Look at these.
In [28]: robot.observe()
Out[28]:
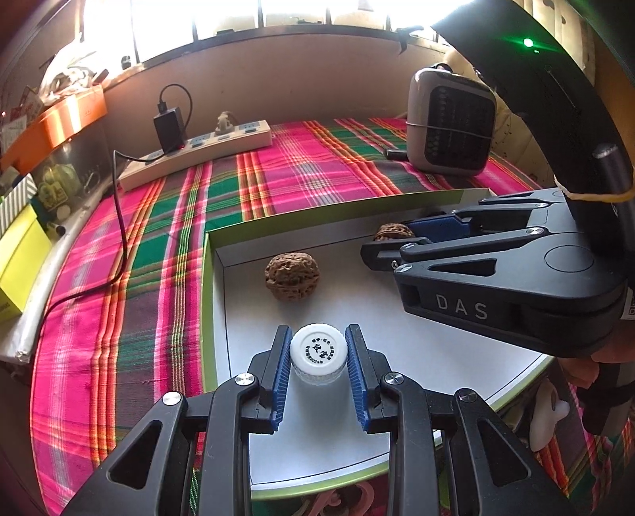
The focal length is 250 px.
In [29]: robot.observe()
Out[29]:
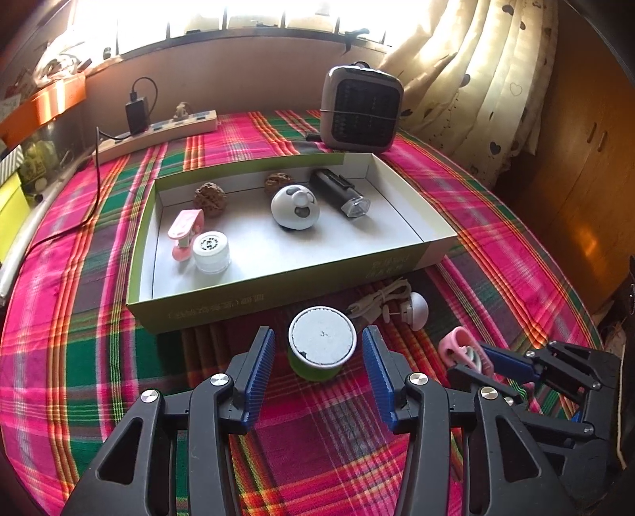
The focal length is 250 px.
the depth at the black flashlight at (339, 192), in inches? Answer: Roughly 8.6 in from the viewpoint.
